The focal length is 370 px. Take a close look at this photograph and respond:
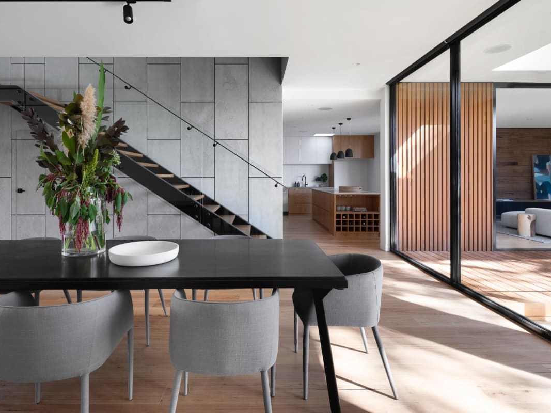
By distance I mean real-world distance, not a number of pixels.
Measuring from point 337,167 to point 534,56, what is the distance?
295 inches

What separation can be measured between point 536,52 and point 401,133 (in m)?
1.97

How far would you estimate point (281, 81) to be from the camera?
6.03 m

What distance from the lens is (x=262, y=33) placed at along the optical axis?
3.88m

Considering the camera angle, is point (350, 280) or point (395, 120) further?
point (395, 120)

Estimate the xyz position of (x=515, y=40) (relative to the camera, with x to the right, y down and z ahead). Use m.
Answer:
(2.65, -1.84, 4.16)

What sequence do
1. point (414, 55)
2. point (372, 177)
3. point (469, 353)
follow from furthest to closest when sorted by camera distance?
point (372, 177), point (414, 55), point (469, 353)

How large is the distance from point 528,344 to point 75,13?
4.70 metres

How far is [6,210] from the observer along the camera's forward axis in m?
5.87

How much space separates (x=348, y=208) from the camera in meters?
8.25

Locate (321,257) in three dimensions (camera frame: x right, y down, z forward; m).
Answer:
(0.24, 0.27, 1.99)

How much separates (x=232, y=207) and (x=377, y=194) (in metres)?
3.70

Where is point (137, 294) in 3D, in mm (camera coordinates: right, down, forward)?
(-1516, 964, 4048)

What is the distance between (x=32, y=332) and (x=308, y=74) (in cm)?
496

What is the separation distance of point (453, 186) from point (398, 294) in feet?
4.52

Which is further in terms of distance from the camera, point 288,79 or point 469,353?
point 288,79

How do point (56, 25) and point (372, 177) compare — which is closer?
point (56, 25)

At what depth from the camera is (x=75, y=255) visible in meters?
1.97

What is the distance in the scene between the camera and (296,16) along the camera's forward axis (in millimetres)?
3498

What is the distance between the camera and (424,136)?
5925 mm

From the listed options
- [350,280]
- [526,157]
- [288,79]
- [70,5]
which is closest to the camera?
[350,280]

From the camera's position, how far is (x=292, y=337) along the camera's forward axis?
286cm

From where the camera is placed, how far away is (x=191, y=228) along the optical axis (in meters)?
5.86
